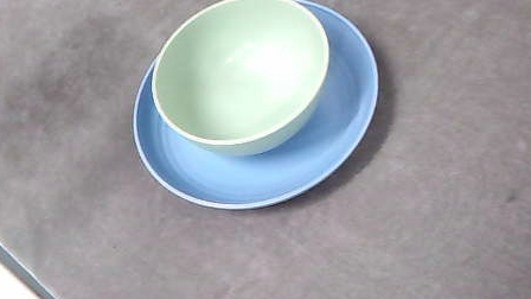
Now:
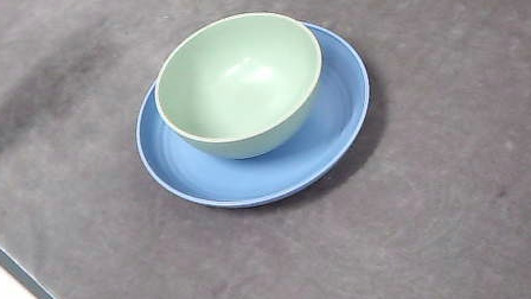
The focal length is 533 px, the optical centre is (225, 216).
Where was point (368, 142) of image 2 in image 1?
[374, 138]
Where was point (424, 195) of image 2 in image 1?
[432, 197]
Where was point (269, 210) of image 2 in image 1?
[272, 210]
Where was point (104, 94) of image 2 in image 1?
[98, 74]
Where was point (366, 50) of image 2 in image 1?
[375, 32]
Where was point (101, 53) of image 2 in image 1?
[92, 27]
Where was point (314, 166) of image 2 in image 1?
[319, 164]
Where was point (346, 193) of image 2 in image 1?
[351, 194]
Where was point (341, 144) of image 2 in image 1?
[347, 140]
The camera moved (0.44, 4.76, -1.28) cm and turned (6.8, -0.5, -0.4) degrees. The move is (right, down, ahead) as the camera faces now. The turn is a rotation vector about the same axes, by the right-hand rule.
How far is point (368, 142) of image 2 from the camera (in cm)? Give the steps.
Match in image 1: (374, 138)
Lens distortion: small
Corrected for the turn = (374, 138) rotated by (-6.8, 0.5, 0.4) degrees = (378, 203)
Disparity in y = 203 - 142 = 61 px
Pixels from centre = 203 - 216 = -13 px
Depth = (focal length * move down - pixels from centre * move ahead) / disparity = (533 * 4.76 - (-13) * (-1.28)) / 61 = (2537.08 - 16.64) / 61 = 2520.44 / 61 = 41.3 cm
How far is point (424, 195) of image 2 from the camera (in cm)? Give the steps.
Match in image 1: (432, 197)
Lens distortion: small
Corrected for the turn = (432, 197) rotated by (-6.8, 0.5, 0.4) degrees = (438, 262)
Disparity in y = 262 - 195 = 67 px
Pixels from centre = 262 - 216 = 46 px
Depth = (focal length * move down - pixels from centre * move ahead) / disparity = (533 * 4.76 - 46 * (-1.28)) / 67 = (2537.08 - (-58.88)) / 67 = 2595.96 / 67 = 38.7 cm
